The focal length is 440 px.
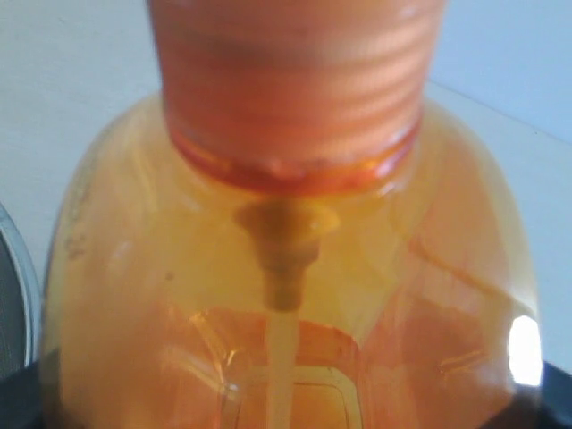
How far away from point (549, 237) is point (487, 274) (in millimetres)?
118

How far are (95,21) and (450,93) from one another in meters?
0.397

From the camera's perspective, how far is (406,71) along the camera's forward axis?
1.590 ft

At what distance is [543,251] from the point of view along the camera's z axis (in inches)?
17.61

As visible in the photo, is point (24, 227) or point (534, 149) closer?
point (24, 227)

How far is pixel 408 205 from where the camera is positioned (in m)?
0.414

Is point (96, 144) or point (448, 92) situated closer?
point (96, 144)

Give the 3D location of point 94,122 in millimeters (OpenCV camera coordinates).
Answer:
(-139, -53, 323)

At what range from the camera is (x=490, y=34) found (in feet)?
1.556

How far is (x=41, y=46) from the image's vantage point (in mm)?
341

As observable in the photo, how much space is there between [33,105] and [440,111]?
0.428m

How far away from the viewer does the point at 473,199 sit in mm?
453

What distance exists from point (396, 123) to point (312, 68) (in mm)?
117

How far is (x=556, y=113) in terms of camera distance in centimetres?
53.9

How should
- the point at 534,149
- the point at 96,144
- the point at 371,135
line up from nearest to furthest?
1. the point at 96,144
2. the point at 371,135
3. the point at 534,149

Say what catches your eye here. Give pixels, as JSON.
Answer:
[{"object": "bottle", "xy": [287, 269]}]

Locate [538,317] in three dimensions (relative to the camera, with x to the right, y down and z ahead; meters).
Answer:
(0.222, 0.107, 0.389)

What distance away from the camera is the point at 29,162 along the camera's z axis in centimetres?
28.3
